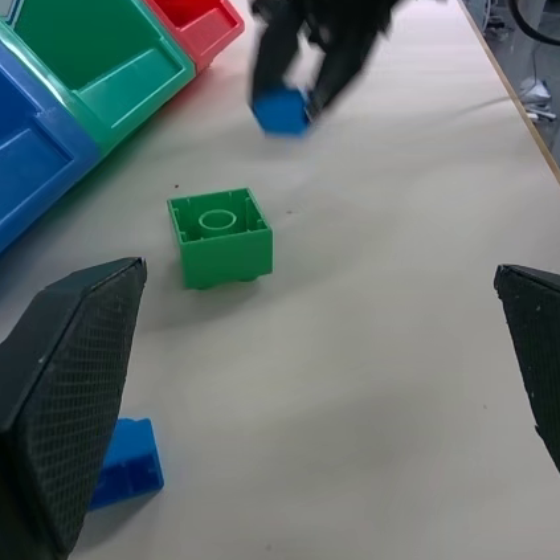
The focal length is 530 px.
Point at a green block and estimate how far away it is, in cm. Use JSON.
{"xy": [225, 237], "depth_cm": 17.8}
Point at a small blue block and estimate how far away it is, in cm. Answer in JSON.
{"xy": [278, 111], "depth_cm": 24.1}
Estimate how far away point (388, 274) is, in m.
0.195
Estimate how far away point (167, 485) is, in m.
0.127
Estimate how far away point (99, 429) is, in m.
0.077
